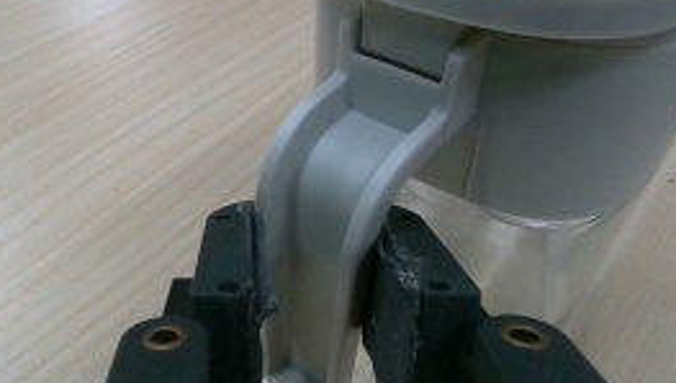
Prompt: Verify: pixel (111, 248) has smaller depth from the camera than pixel (88, 338). Return JSON.
Response: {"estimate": false}

Prompt: Pick the farther one: pixel (222, 286) or pixel (127, 70). Return JSON.
Response: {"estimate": "pixel (127, 70)"}

Prompt: Check whether the distance from the camera to pixel (397, 158) is below 20 centimeters. Return JSON.
Response: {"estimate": true}

Prompt: pixel (443, 98) further than 20 centimeters from cam
Return JSON.
Response: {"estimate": false}

